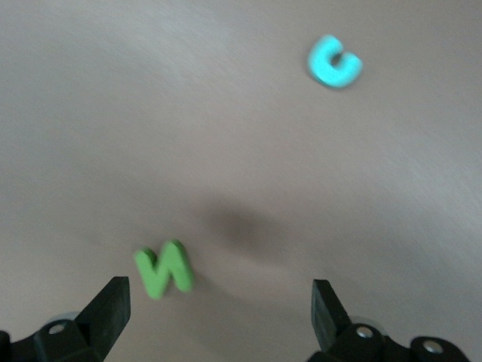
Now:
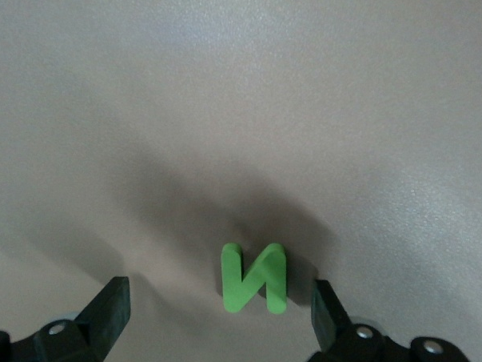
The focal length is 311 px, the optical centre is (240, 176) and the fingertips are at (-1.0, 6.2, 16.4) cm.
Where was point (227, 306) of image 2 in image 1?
[151, 295]
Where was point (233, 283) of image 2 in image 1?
[151, 276]
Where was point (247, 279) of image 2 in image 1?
[160, 271]
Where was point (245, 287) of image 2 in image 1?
[160, 277]
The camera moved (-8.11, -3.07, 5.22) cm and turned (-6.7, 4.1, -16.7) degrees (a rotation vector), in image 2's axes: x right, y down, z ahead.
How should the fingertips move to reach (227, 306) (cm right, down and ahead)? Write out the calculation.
Match in image 1: (151, 295)
Lens distortion: small
Corrected for the turn = (151, 295) rotated by (6.7, -4.1, 16.7) degrees = (105, 225)
Disparity in x = 105 - 227 = -122 px
Pixels from centre = 105 - 240 = -135 px
Depth = (focal length * move right - pixels from centre * move ahead) / disparity = (311 * (-8.11) - (-135) * 5.22) / (-122) = (-2522.21 - (-704.7)) / (-122) = -1817.51 / (-122) = 14.9 cm
Right of the camera = (x - centre x) * depth / focal length = (227 - 240) * 14.9 / 311 = -0.6 cm
Down from the camera = (y - centre y) * depth / focal length = (306 - 176) * 14.9 / 311 = 6.2 cm
From the fingertips = (right, down, depth) - fingertips = (-0.6, 6.2, 14.9) - (-1.0, 6.2, 16.4) = (0.4, 0.0, -1.5) cm
Is that point where the fingertips would close? yes
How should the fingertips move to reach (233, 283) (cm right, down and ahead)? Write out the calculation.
Match in image 1: (151, 276)
Lens distortion: small
Corrected for the turn = (151, 276) rotated by (6.7, -4.1, 16.7) degrees = (109, 207)
Disparity in x = 109 - 233 = -124 px
Pixels from centre = 109 - 240 = -131 px
Depth = (focal length * move right - pixels from centre * move ahead) / disparity = (311 * (-8.11) - (-131) * 5.22) / (-124) = (-2522.21 - (-683.82)) / (-124) = -1838.39 / (-124) = 14.8 cm
Right of the camera = (x - centre x) * depth / focal length = (233 - 240) * 14.8 / 311 = -0.3 cm
Down from the camera = (y - centre y) * depth / focal length = (283 - 176) * 14.8 / 311 = 5.1 cm
From the fingertips = (right, down, depth) - fingertips = (-0.3, 5.1, 14.8) - (-1.0, 6.2, 16.4) = (0.7, -1.1, -1.6) cm
Is that point where the fingertips would close? maybe
